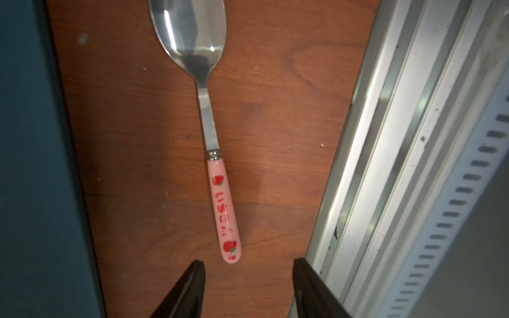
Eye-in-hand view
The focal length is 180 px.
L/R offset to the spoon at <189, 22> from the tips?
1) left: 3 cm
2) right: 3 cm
1) left: 3 cm
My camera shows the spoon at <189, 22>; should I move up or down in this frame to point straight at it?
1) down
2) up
2) up
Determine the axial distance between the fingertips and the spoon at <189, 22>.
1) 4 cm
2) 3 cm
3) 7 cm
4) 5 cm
4) 5 cm
